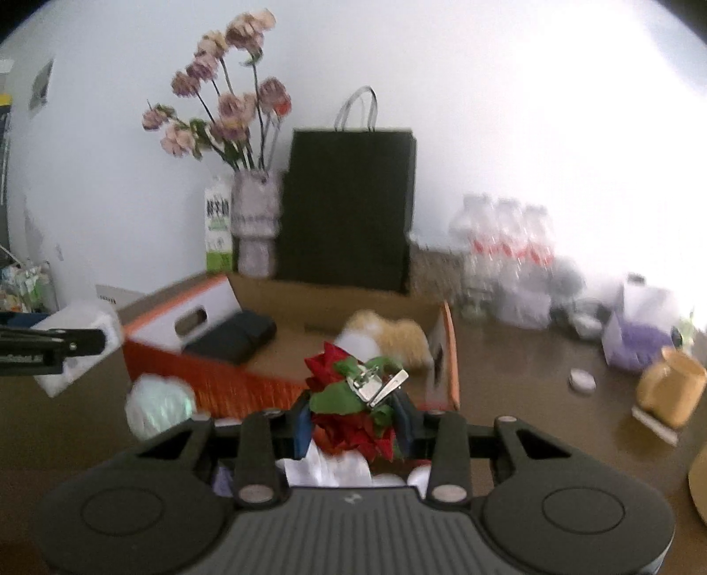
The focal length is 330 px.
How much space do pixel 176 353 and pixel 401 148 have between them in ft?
1.63

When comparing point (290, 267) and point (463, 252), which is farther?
point (290, 267)

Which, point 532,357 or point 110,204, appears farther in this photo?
point 110,204

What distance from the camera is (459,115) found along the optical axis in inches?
22.61

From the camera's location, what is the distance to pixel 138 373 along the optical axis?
0.29m

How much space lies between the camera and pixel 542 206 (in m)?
0.58

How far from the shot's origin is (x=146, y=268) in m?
0.96

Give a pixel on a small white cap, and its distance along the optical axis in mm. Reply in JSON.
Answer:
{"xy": [580, 380], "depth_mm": 376}

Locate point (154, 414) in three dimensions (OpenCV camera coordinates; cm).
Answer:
(-15.7, 7.5, 21.7)

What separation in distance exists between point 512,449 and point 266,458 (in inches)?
2.33

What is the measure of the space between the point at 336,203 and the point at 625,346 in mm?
591

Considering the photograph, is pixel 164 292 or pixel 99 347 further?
pixel 164 292

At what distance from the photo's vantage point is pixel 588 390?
0.36 m

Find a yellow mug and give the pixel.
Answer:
(671, 389)

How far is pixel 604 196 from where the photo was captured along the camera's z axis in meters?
0.54

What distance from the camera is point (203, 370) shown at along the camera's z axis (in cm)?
25.9

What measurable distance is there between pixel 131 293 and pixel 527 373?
125.8 centimetres

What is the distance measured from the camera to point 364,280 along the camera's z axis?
64.4 cm

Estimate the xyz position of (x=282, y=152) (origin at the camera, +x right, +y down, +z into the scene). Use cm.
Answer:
(-17.5, -40.2, 71.2)

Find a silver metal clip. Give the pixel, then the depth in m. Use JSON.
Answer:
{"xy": [376, 385], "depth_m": 0.125}

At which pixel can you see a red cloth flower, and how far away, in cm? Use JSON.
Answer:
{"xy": [348, 398], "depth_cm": 12.2}
